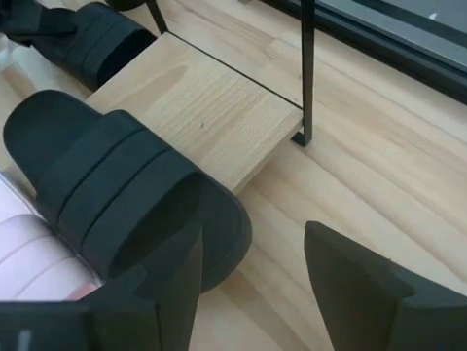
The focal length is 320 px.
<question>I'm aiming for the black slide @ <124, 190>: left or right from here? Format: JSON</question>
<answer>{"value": "left"}</answer>
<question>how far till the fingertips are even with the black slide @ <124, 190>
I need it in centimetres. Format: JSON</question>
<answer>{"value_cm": 8.7}</answer>
